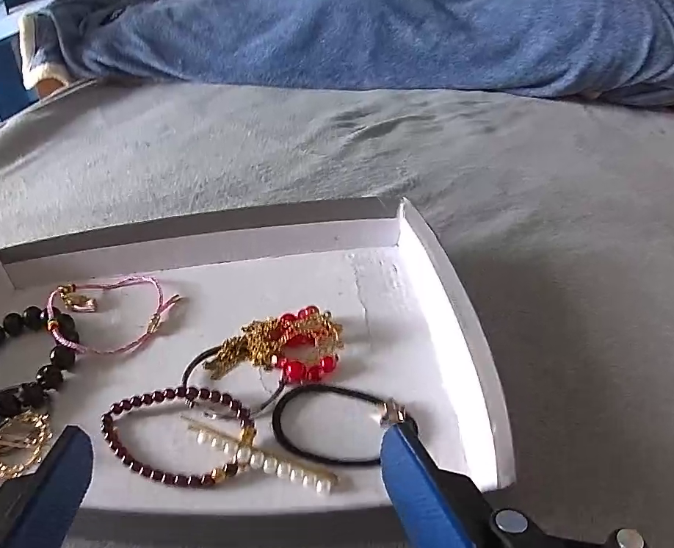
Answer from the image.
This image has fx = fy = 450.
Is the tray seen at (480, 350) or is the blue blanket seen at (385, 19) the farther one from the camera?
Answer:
Looks like the blue blanket.
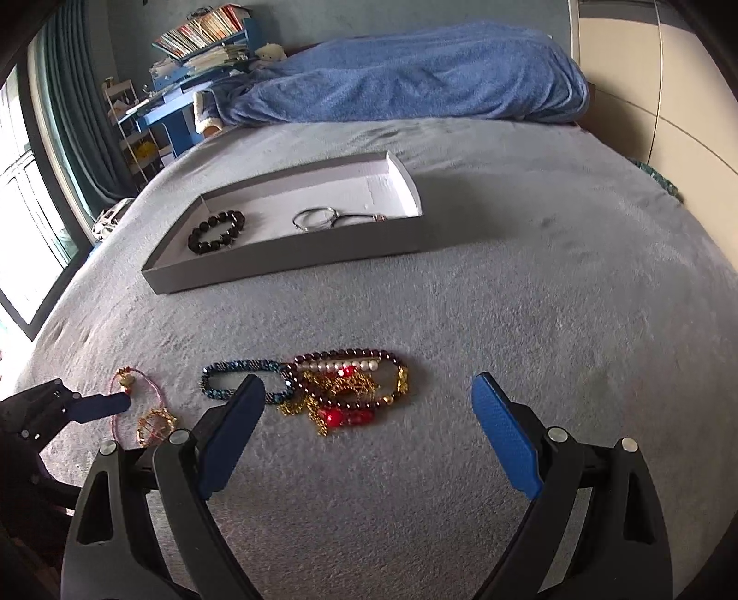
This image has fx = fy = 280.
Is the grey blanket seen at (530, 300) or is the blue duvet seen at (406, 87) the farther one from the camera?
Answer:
Looks like the blue duvet.
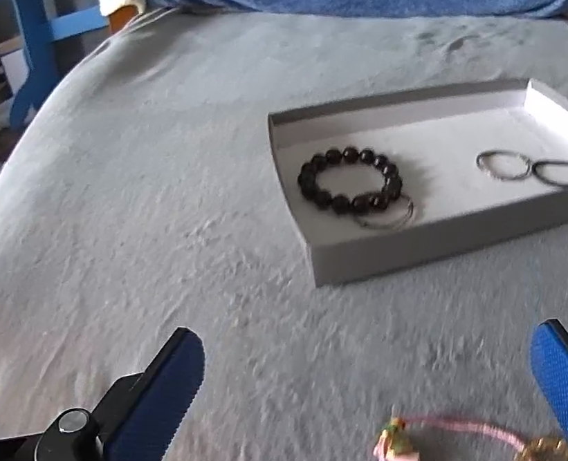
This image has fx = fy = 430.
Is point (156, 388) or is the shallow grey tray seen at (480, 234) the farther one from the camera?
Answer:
Looks like the shallow grey tray seen at (480, 234).
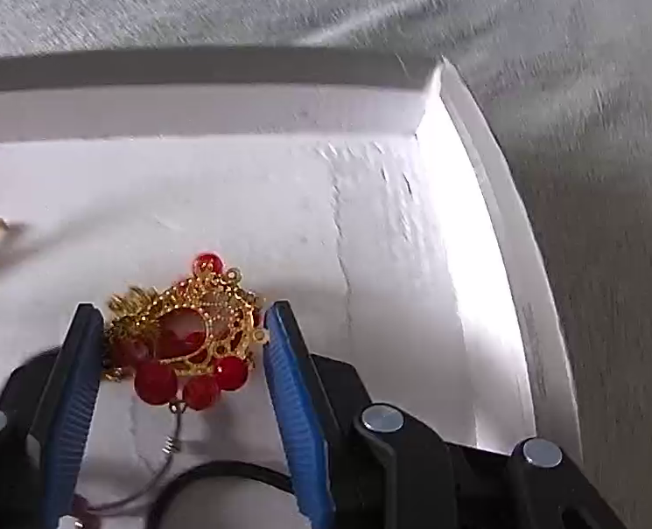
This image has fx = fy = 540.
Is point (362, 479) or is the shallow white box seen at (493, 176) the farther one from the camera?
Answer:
Looks like the shallow white box seen at (493, 176).
